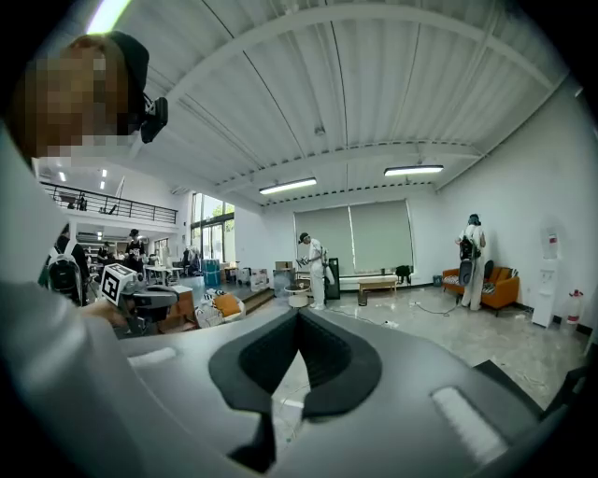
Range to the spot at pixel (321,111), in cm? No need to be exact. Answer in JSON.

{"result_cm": 138}

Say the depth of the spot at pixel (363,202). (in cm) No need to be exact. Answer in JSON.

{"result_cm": 406}

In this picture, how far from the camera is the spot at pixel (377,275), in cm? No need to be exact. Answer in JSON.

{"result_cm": 397}

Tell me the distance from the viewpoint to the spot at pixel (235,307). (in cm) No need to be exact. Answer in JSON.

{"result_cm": 243}

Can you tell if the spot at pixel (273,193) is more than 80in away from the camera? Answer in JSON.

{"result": true}

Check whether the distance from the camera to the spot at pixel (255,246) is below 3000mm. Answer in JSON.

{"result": false}

